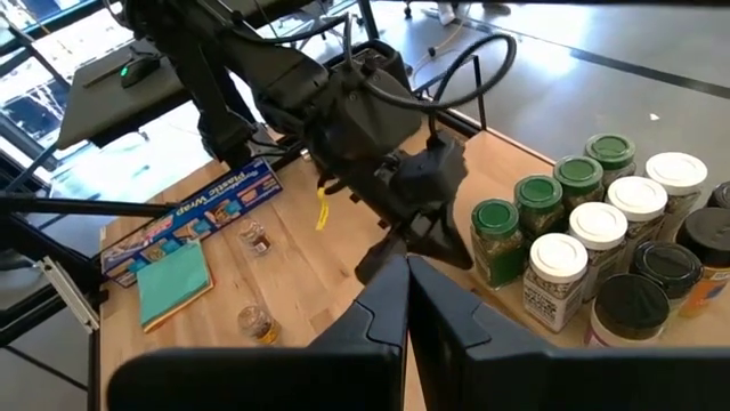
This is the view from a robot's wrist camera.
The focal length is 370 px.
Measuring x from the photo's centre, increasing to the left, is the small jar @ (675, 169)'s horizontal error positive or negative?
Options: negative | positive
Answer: negative
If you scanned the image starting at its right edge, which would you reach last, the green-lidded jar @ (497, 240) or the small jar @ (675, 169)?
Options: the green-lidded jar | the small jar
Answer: the green-lidded jar
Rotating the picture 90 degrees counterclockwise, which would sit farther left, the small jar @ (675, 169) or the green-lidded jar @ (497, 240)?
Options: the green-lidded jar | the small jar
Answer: the small jar
